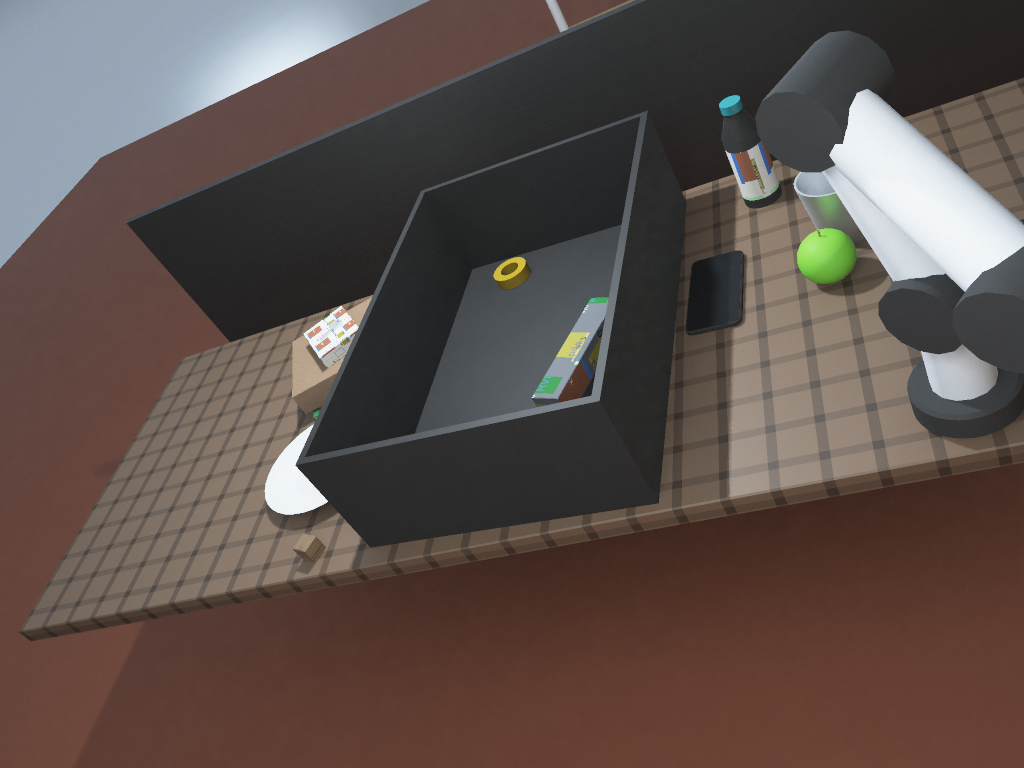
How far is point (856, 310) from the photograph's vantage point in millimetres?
1096

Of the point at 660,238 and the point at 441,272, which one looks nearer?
the point at 660,238

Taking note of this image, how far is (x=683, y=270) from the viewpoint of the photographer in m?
1.316

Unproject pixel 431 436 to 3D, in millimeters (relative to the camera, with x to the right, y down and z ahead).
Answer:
(-90, 58, 1016)

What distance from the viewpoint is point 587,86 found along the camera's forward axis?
152.8 centimetres

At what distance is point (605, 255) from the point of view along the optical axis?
56.45 inches

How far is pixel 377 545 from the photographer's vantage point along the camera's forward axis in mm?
1192

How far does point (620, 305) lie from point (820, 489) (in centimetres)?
29.6

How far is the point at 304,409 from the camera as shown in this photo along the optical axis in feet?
4.861

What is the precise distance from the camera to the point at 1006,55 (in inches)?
55.01

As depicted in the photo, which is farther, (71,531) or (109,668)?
(71,531)

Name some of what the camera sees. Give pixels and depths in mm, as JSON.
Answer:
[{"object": "box", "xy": [334, 339], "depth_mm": 1484}, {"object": "phone", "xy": [715, 293], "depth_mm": 1230}]

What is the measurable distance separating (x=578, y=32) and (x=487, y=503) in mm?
816

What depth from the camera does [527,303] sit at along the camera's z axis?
1439mm

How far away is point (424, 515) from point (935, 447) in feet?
1.903

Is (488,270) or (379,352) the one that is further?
(488,270)

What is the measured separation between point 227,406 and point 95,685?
105.9 cm

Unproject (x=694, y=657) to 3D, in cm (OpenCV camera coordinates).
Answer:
(31.1, 46.6, 155.8)
